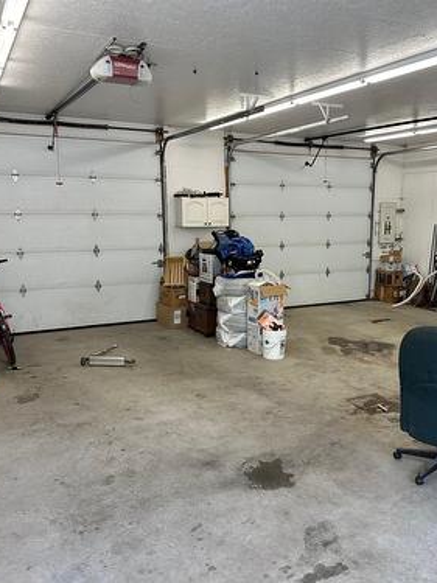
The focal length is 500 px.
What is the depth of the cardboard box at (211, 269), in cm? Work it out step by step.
Edge pixels: (209, 253), (209, 282)
True span ≈ 37.4 cm
Apparent span = 282 - 253 = 29 px
Distance from the camera = focal length · true span / apparent span = 500 · 37.4 / 29 = 644.8 cm
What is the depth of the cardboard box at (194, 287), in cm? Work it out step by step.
Edge pixels: (193, 276), (192, 302)
True span ≈ 35.2 cm
Apparent span = √((193 - 192)² + (302 - 276)²) = 26 px
Distance from the camera = focal length · true span / apparent span = 500 · 35.2 / 26 = 676.9 cm
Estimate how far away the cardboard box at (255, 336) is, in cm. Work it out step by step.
Edge pixels: (254, 322), (254, 354)
True span ≈ 36.3 cm
Apparent span = 354 - 322 = 32 px
Distance from the camera = focal length · true span / apparent span = 500 · 36.3 / 32 = 567.2 cm
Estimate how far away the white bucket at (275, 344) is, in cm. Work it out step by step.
Edge pixels: (274, 330), (274, 360)
True span ≈ 33.8 cm
Apparent span = 360 - 330 = 30 px
Distance from the camera = focal length · true span / apparent span = 500 · 33.8 / 30 = 563.3 cm
